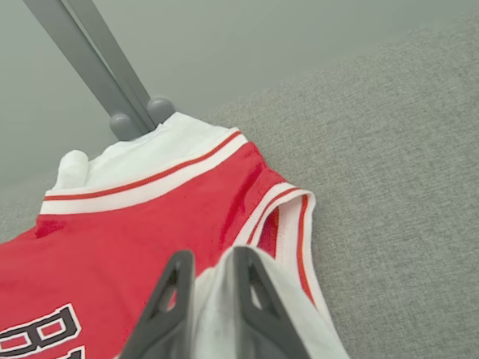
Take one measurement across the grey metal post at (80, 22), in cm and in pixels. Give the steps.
Actual size ≈ 7.6 cm
Endpoints: (53, 42), (98, 10)
Apparent size = √((98 − 53)² + (42 − 10)²) = 55 px
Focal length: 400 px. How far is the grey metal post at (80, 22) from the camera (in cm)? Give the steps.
Distance = focal length × actual size ÷ apparent size = 400 × 7.6 ÷ 55 = 55.3 cm
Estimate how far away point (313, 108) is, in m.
0.271
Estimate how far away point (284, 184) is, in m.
0.217
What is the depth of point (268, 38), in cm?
54.8
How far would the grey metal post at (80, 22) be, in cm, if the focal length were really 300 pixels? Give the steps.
Distance = focal length × actual size ÷ apparent size = 300 × 7.6 ÷ 55 = 41.5 cm
